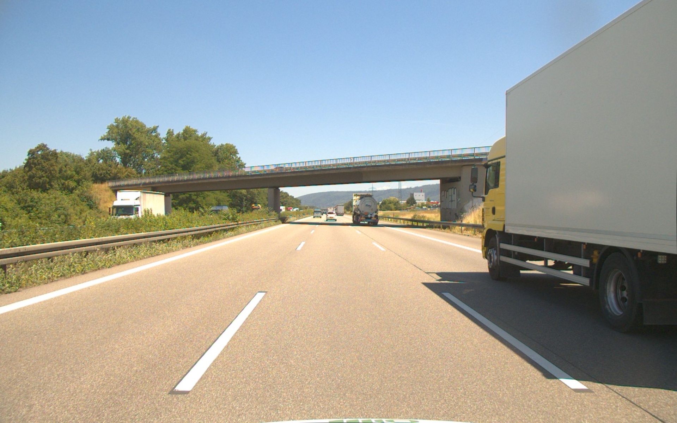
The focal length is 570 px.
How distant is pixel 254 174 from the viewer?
2956 inches

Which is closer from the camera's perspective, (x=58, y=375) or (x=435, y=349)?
(x=58, y=375)

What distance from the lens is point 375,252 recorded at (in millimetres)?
21795

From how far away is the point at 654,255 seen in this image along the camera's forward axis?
6.94 m

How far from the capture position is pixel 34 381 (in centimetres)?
508

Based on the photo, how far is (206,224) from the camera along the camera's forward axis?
95.6 feet

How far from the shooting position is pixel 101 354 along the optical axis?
19.9 ft

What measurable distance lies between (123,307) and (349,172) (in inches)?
2259

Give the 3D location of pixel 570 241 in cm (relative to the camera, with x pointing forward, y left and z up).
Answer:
(910, -362, -51)

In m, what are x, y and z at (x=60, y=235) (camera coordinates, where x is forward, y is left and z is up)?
(15.49, 7.72, -0.71)

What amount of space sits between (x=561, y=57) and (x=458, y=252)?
13.1 m

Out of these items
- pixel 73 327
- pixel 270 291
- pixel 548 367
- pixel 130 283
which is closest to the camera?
pixel 548 367

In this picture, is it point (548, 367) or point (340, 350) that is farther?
point (340, 350)

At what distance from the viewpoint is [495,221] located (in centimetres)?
1327

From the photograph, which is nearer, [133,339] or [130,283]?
[133,339]

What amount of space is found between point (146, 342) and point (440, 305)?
4818 millimetres

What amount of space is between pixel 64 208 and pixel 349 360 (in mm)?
71403

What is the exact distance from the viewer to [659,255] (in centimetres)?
696

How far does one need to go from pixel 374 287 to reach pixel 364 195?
178ft

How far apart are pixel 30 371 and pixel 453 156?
54.7 meters

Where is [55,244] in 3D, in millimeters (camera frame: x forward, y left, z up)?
(12899, 6543, -785)

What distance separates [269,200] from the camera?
7594 centimetres

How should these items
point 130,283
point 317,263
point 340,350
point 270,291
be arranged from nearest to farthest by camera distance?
1. point 340,350
2. point 270,291
3. point 130,283
4. point 317,263
